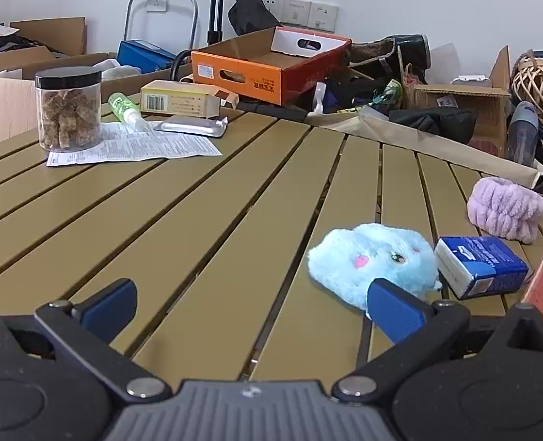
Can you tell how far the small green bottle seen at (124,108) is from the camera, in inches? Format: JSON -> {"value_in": 18.4}
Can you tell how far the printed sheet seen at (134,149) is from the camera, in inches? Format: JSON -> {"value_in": 15.9}
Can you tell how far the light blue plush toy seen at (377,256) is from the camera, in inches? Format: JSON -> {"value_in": 8.7}
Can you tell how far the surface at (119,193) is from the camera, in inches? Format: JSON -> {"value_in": 12.5}
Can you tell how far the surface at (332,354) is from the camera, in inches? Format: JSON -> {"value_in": 7.8}
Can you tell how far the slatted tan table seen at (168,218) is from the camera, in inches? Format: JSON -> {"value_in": 11.6}
